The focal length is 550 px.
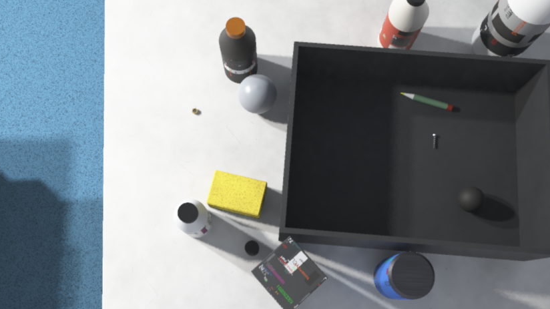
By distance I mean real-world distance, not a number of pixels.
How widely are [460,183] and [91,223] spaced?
1147mm

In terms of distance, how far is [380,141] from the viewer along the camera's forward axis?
94.8cm

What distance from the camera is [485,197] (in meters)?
0.924

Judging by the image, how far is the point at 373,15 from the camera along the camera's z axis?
1011mm

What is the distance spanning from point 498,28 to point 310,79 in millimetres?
317

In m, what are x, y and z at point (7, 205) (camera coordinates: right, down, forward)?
(-0.818, 0.155, 1.675)

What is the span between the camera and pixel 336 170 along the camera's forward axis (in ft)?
3.065

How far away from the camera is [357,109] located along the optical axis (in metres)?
0.962

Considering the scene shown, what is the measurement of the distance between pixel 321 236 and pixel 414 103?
0.320 metres

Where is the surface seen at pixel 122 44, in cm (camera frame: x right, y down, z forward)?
(-27.6, -19.9, 99.4)

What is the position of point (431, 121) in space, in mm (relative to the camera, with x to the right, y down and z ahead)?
(270, -58, 957)

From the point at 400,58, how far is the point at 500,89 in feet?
0.713

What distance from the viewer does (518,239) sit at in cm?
90.7

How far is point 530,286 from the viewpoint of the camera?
891 mm

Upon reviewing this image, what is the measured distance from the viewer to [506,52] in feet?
3.059

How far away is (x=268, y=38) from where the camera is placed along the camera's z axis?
39.31 inches

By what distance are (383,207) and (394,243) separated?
12.2 cm
